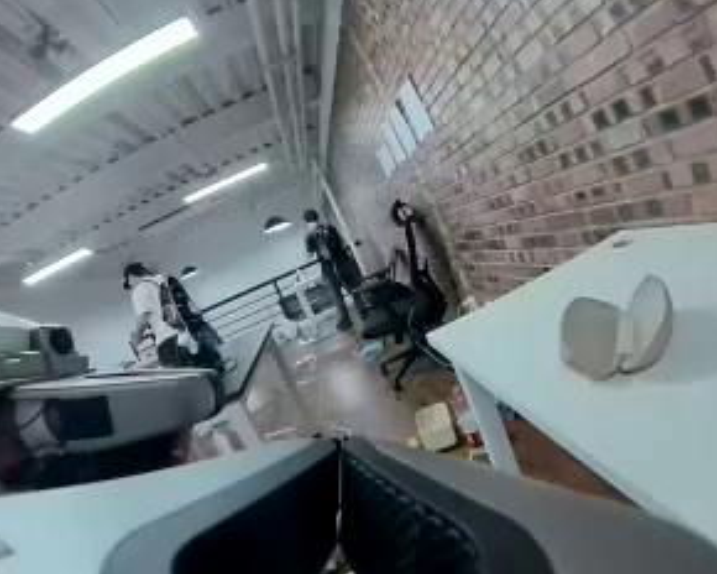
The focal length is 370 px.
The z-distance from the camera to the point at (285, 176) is 449 centimetres.
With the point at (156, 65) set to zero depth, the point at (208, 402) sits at -207 centimetres.
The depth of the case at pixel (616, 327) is 45 centimetres.
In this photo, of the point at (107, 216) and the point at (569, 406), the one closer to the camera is the point at (569, 406).
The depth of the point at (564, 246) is 115 centimetres.
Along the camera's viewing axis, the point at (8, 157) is 225 centimetres out.
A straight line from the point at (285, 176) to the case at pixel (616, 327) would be 447 centimetres long.
